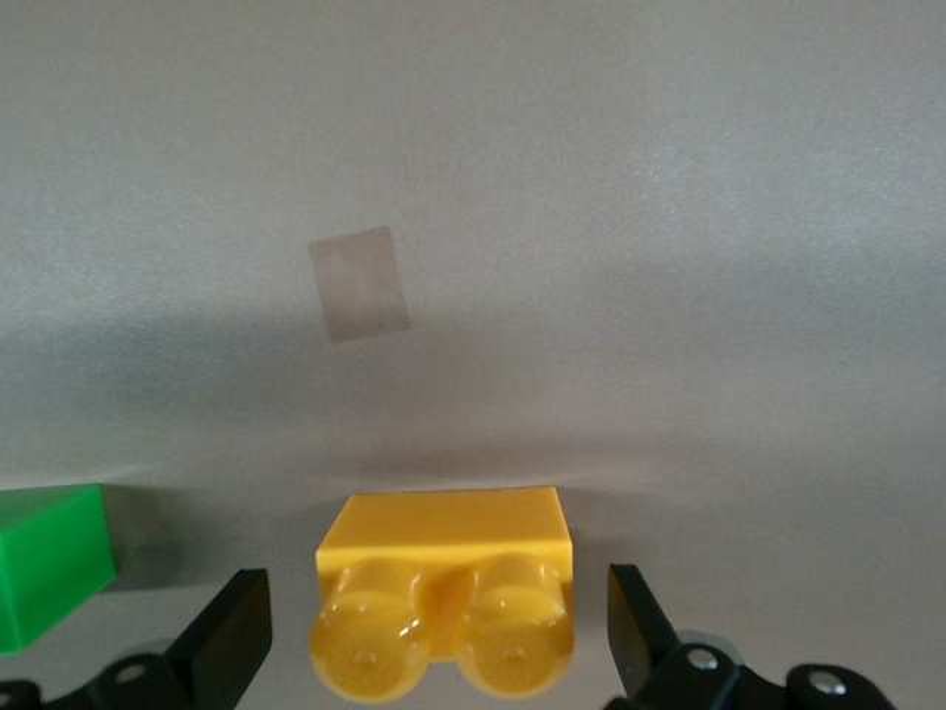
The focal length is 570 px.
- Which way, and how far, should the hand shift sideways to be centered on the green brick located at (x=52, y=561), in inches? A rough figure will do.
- 4 in left
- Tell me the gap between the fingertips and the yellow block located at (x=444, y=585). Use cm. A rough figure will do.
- Approx. 3 cm
